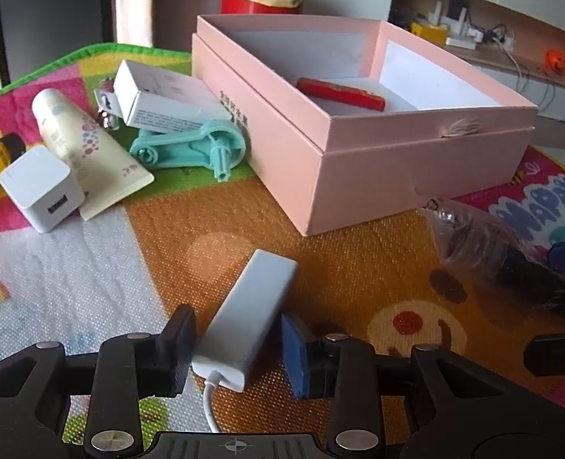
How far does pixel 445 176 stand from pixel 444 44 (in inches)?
77.00

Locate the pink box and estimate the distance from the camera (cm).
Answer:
[416,164], 22.1 cm

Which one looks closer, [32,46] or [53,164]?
[53,164]

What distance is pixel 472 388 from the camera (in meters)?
0.080

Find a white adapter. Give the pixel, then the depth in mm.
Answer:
(249, 314), 149 mm

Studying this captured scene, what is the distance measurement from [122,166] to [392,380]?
7.42 inches

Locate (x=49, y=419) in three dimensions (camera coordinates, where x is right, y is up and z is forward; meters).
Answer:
(-0.044, -0.038, 0.065)

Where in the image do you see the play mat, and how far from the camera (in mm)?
[22, 254], 178 mm

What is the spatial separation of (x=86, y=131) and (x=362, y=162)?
0.167 metres

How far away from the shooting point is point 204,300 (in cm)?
17.9

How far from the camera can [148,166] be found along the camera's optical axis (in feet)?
0.798

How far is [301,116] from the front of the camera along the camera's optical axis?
0.196 meters

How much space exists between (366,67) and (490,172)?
0.634 feet

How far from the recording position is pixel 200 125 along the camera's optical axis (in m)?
0.255

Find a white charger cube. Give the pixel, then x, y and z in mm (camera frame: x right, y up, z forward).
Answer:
[42,192], at (-118, 18, 181)

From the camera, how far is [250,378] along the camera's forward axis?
150 mm

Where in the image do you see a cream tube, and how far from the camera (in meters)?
(82, 147), 0.225 meters

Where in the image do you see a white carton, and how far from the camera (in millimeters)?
(166, 103), 238 millimeters

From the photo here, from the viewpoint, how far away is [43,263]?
0.176 meters

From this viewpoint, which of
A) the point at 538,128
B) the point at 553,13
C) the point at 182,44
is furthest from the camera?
the point at 538,128

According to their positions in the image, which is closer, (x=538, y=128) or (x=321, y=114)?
(x=321, y=114)

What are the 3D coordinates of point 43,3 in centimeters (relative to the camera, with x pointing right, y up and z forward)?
(-64.5, 63.1, 88.5)

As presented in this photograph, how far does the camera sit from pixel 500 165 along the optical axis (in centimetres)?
27.3
